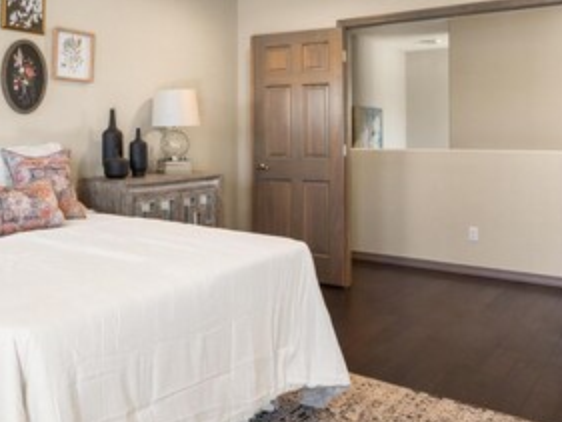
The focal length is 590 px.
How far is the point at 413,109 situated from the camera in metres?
8.46

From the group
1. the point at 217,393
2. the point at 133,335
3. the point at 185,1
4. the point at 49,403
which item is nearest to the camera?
the point at 49,403

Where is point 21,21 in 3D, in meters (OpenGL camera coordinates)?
(-1.65, 1.21, -3.40)

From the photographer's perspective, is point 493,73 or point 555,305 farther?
point 493,73

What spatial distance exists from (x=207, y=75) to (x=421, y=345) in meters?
2.85

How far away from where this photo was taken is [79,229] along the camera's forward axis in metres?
2.82

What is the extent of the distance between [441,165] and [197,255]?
3.89 m

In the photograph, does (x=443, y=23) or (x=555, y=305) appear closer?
(x=555, y=305)

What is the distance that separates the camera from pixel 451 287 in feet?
17.2

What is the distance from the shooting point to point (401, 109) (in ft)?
27.8

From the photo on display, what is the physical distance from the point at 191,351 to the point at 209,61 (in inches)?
147

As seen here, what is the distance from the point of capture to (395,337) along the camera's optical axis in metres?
3.95

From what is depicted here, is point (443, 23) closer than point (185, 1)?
No

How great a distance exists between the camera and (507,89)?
21.6 ft

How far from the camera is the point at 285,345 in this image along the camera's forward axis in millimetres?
2546

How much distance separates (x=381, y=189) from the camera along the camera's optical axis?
19.8ft

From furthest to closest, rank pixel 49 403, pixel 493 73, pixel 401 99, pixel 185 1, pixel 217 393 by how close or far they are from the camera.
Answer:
pixel 401 99, pixel 493 73, pixel 185 1, pixel 217 393, pixel 49 403

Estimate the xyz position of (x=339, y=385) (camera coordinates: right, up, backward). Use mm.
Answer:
(213, -717, -2692)

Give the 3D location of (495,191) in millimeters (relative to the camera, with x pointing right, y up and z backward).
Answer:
(1774, 213, -5570)

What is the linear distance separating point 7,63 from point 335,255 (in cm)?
299

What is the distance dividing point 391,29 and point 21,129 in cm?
463

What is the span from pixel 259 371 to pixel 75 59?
260 cm

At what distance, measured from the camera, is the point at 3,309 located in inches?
62.3
